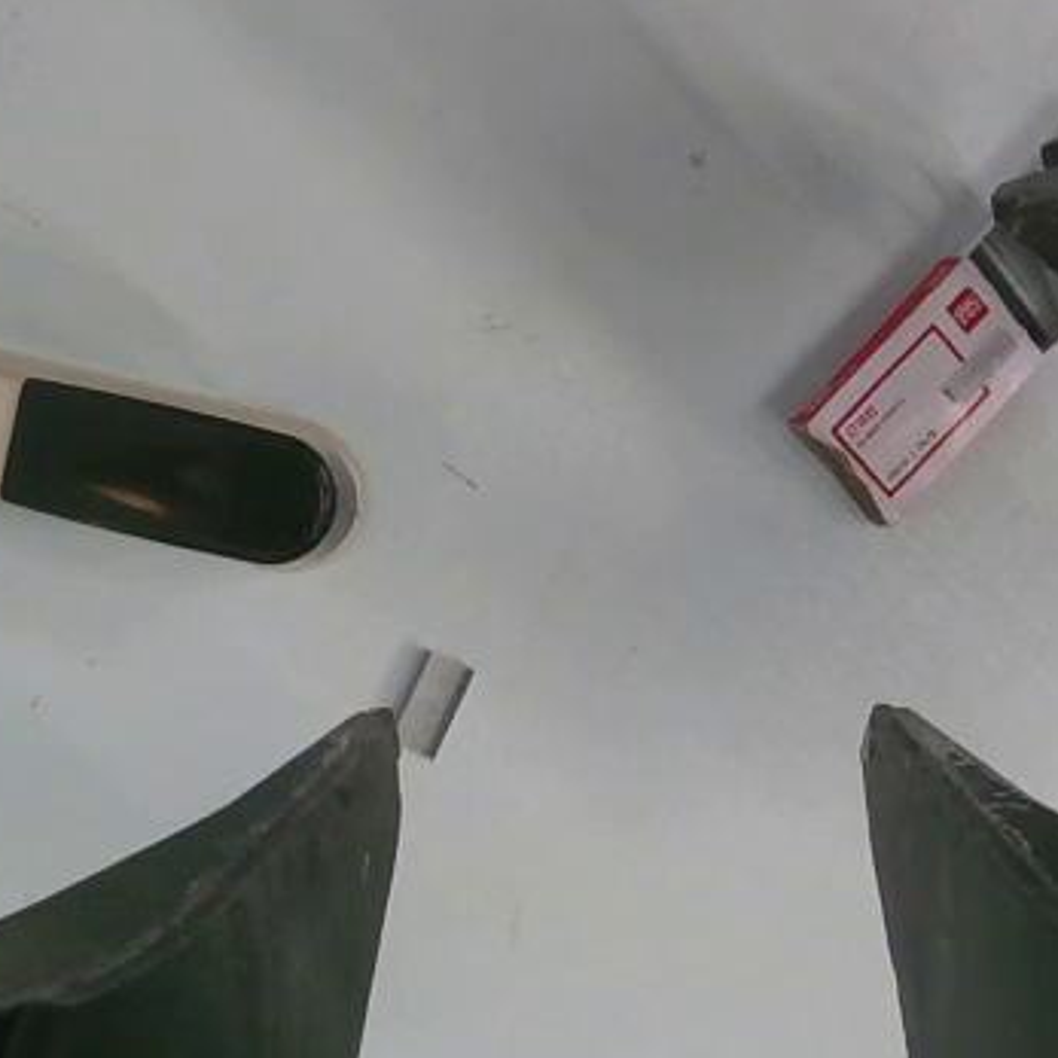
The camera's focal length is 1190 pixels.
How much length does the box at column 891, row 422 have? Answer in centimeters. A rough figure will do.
About 7cm.
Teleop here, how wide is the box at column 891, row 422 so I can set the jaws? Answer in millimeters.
About 40mm.
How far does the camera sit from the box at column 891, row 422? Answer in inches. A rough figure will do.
About 13in.
